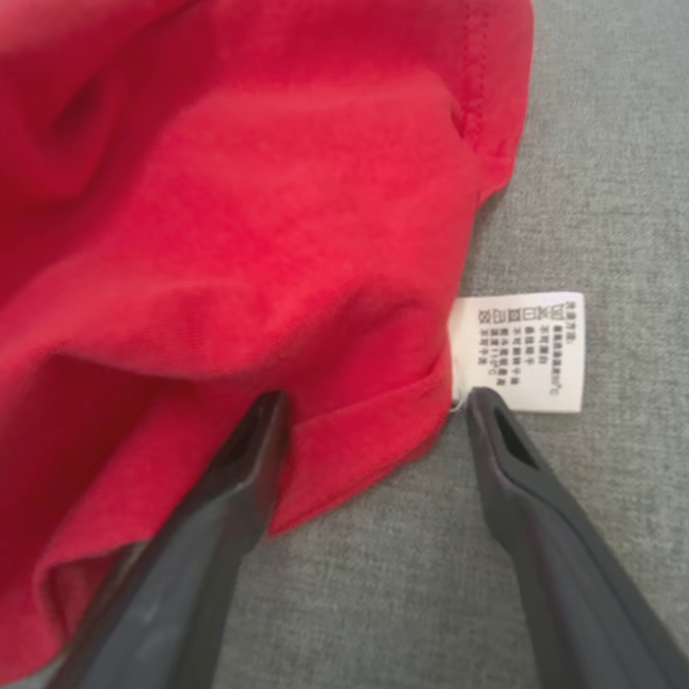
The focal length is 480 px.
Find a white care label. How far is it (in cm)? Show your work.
Location: (517, 332)
Edges: (451, 352), (584, 352)
Size in pixels = 584 - 451 = 133 px
Real size ~ 2.6 cm
Depth = focal length * real size / size in pixels = 480 * 2.6 / 133 = 9.4 cm
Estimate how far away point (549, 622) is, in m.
0.061
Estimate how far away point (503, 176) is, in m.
0.117
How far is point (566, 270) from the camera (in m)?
0.101
